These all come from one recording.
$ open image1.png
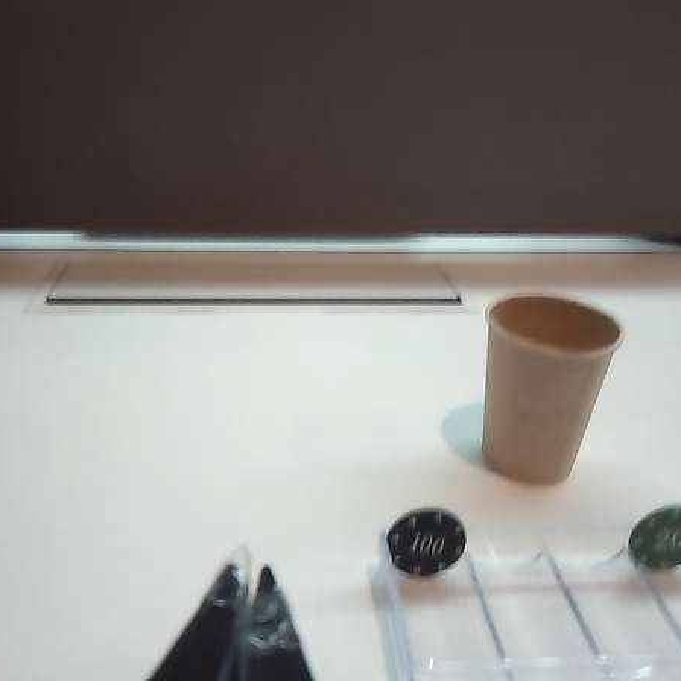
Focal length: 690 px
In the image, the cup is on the right.
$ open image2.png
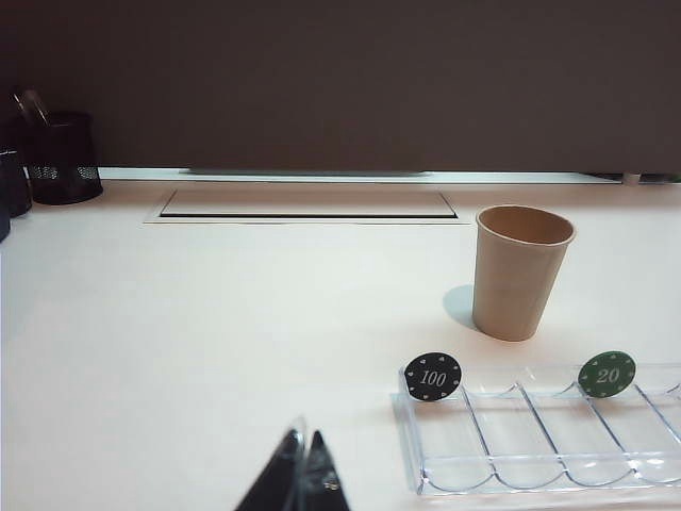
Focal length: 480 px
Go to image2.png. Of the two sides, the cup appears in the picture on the right.
